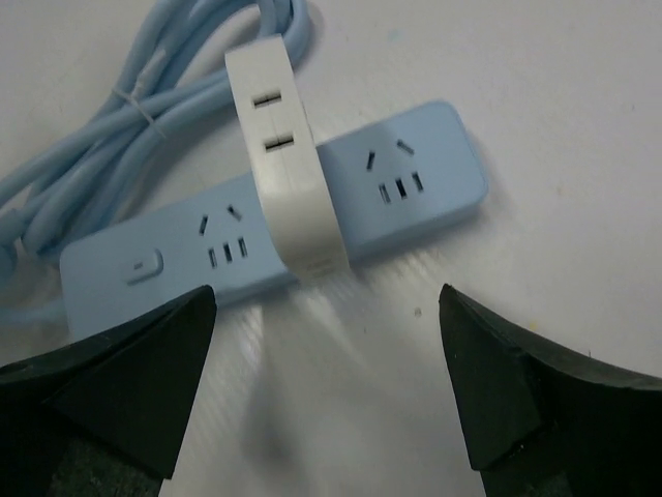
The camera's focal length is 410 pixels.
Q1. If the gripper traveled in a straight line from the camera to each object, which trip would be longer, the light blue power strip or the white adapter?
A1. the light blue power strip

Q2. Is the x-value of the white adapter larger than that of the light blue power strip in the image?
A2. no

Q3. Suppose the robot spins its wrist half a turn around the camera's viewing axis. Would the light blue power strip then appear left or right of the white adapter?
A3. left

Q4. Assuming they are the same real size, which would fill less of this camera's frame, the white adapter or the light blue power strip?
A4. the light blue power strip

